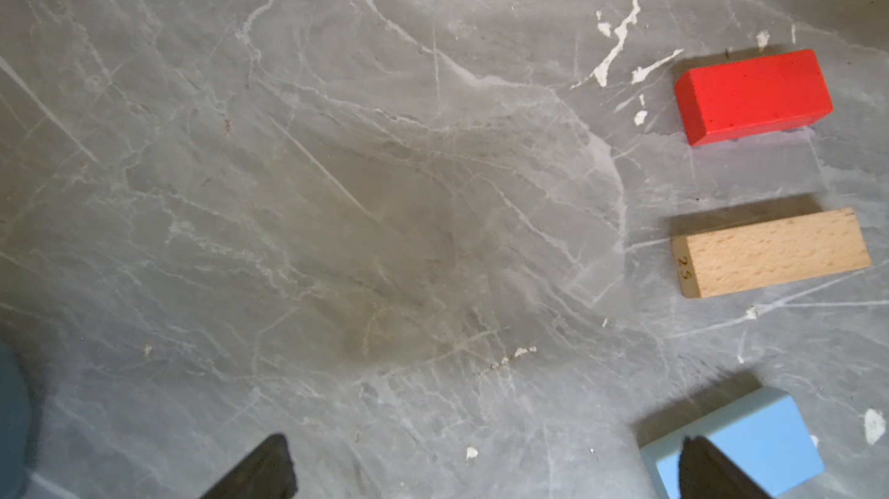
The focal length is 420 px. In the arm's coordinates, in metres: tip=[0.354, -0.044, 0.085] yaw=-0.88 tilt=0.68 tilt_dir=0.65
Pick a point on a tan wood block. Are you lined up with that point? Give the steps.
Tan wood block: at (748, 257)
Where the gripper would land if it went straight down: (472, 401)
Offset right in the image ~ 0.111 m
Offset up in the image ~ 0.053 m
Image right, in the arm's axes = (cos(yaw), sin(yaw)) = (cos(-0.88), sin(-0.88)) = (0.637, -0.771)
Image up, in the arm's axes = (-sin(yaw), cos(yaw)) = (0.771, 0.637)
Move = offset right * image right + offset up * image up = 0.111 * (0.637, -0.771) + 0.053 * (0.771, 0.637) = (0.112, -0.052) m
New position = tip + move = (0.354, -0.044) + (0.112, -0.052) = (0.466, -0.096) m
Distance to move = sqrt(0.112**2 + (-0.052)**2) = 0.123 m
Lined up (within 0.02 m)? 0.123 >= 0.02, so no
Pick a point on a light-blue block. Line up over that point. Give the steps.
Light-blue block: at (757, 430)
Where the gripper would land if it went straight down: (472, 401)
Offset right in the image ~ 0.107 m
Offset up in the image ~ -0.009 m
Image right, in the arm's axes = (cos(yaw), sin(yaw)) = (cos(-0.88), sin(-0.88)) = (0.637, -0.771)
Image up, in the arm's axes = (-sin(yaw), cos(yaw)) = (0.771, 0.637)
Move = offset right * image right + offset up * image up = 0.107 * (0.637, -0.771) + (-0.009) * (0.771, 0.637) = (0.061, -0.088) m
New position = tip + move = (0.354, -0.044) + (0.061, -0.088) = (0.415, -0.132) m
Distance to move = sqrt(0.061**2 + (-0.088)**2) = 0.107 m
Lined up already (within 0.02 m)? 0.107 >= 0.02, so no
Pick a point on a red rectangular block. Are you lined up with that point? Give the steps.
Red rectangular block: at (769, 93)
Where the gripper would land if it went straight down: (472, 401)
Offset right in the image ~ 0.130 m
Offset up in the image ~ 0.121 m
Image right, in the arm's axes = (cos(yaw), sin(yaw)) = (cos(-0.88), sin(-0.88)) = (0.637, -0.771)
Image up, in the arm's axes = (-sin(yaw), cos(yaw)) = (0.771, 0.637)
Move = offset right * image right + offset up * image up = 0.130 * (0.637, -0.771) + 0.121 * (0.771, 0.637) = (0.176, -0.023) m
New position = tip + move = (0.354, -0.044) + (0.176, -0.023) = (0.530, -0.067) m
Distance to move = sqrt(0.176**2 + (-0.023)**2) = 0.177 m
Lined up (within 0.02 m)? 0.177 >= 0.02, so no
